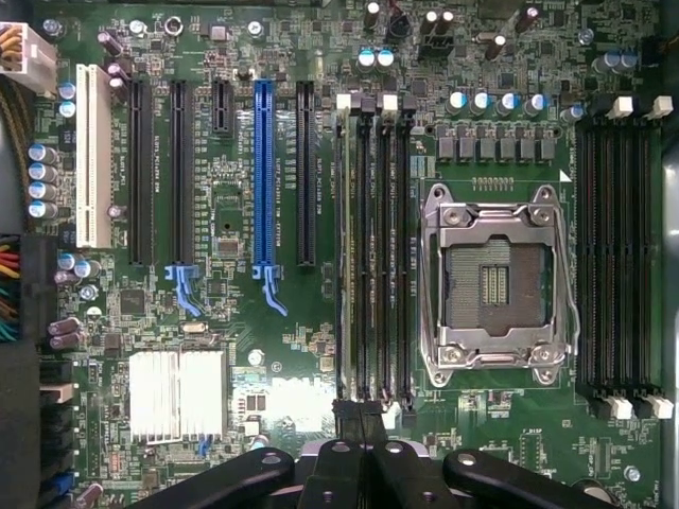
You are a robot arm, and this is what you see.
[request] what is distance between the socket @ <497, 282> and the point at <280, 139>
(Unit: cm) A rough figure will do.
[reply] roughly 13 cm
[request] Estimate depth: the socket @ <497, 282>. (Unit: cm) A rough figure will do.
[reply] roughly 22 cm
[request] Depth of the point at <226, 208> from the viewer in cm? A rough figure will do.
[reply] roughly 21 cm
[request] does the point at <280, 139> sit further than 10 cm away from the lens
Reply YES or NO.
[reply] YES
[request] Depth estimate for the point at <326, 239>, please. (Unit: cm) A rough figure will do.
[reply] roughly 22 cm
